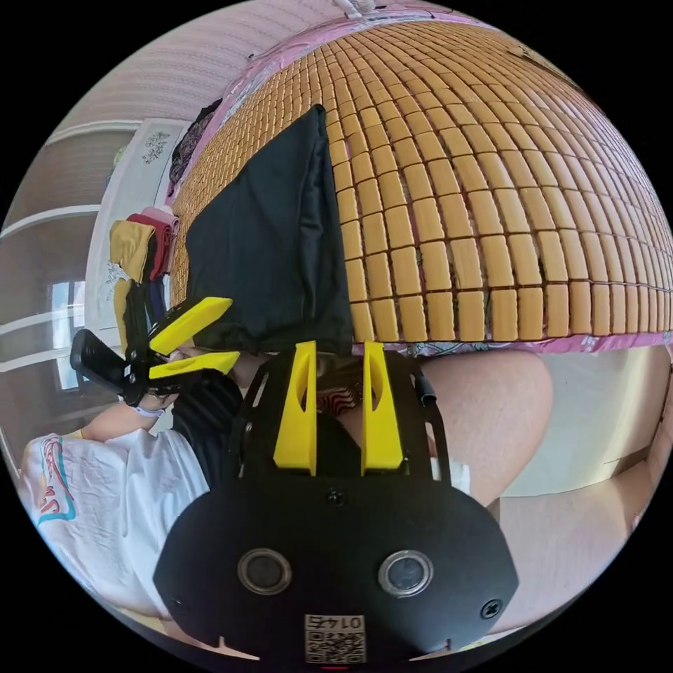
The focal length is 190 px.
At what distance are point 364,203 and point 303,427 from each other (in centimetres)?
20.4

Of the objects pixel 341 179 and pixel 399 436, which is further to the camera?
pixel 341 179

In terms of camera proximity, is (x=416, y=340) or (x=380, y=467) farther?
(x=416, y=340)

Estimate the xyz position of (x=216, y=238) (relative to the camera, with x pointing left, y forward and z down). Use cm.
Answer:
(26.3, 33.8, -22.7)

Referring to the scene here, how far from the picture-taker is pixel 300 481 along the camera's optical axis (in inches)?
1.86

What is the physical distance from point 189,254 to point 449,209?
61.4cm

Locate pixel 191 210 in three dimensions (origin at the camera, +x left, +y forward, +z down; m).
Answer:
(0.504, 0.465, -0.456)

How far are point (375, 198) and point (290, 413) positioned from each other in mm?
201

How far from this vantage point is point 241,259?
0.29 metres

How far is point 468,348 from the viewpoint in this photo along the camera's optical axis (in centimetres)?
16.6

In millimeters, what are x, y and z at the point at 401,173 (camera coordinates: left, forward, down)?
(-62, 143, -167)

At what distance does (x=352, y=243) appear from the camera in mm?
185

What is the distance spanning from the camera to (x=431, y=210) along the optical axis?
0.14 meters

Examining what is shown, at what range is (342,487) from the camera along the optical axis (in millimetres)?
46

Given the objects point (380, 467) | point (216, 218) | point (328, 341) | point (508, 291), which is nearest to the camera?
point (380, 467)

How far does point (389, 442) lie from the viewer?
0.06m

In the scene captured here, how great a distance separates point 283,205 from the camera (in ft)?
0.71

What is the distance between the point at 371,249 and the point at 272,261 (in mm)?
144

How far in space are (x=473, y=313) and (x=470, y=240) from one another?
5.9 cm

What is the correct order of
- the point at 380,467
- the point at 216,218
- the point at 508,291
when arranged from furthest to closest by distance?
1. the point at 216,218
2. the point at 508,291
3. the point at 380,467

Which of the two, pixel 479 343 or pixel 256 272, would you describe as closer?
pixel 479 343

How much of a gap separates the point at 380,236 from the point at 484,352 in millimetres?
149

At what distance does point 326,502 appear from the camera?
0.139 feet
